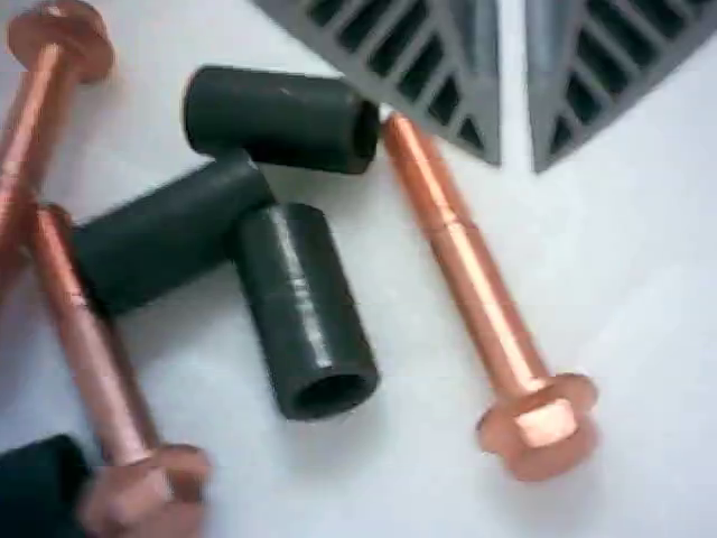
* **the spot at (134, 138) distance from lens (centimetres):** 18.3
